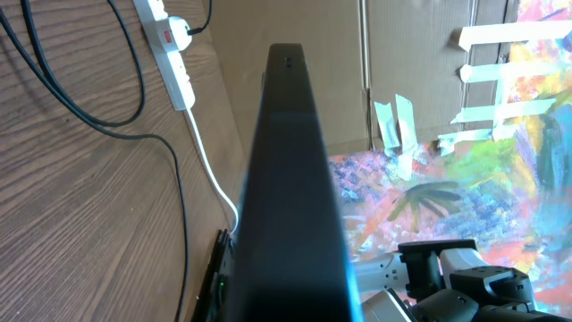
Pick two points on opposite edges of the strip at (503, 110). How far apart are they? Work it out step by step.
Real size ≈ 30.8 cm
Endpoints: (456, 116), (549, 106)
Size in the image = √((549 - 456)² + (116 - 106)²) = 94 px
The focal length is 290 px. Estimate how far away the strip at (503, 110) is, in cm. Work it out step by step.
Distance = focal length × real size / size in the image = 290 × 30.8 / 94 = 95.0 cm
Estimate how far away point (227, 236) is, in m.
0.662
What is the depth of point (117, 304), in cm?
6.2
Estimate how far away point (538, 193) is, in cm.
109.8
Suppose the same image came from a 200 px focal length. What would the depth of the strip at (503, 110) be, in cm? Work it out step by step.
Distance = focal length × real size / size in the image = 200 × 30.8 / 94 = 65.5 cm
